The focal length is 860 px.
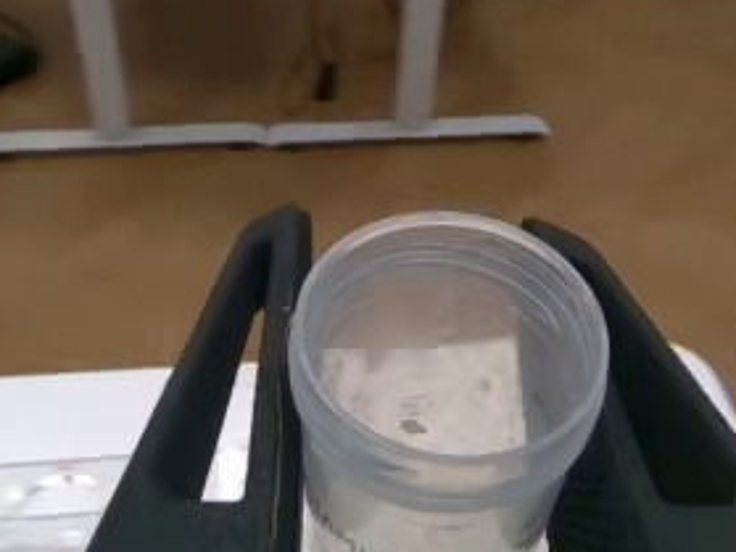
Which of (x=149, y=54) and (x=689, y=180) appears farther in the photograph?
(x=149, y=54)

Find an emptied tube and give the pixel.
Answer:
(439, 434)

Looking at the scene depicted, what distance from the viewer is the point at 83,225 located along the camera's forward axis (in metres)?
1.568

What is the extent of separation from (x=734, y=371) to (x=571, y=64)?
3.099ft

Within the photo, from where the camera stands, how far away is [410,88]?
170.4cm

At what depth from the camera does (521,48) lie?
2.102m

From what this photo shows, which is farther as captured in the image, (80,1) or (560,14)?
(560,14)

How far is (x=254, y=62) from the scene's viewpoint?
6.586ft

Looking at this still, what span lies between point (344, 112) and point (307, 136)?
0.160 meters

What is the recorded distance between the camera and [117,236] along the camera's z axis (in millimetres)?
1549

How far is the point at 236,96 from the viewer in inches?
74.89

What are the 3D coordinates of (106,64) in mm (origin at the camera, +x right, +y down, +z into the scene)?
(-489, -395, 1592)

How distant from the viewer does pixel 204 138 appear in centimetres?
173.5

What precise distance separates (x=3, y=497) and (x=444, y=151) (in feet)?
5.104

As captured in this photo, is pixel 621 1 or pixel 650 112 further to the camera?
pixel 621 1

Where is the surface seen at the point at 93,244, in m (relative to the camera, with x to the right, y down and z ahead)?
(-0.496, -0.057, 1.534)

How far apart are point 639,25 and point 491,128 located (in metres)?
0.682

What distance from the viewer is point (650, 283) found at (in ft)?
5.035
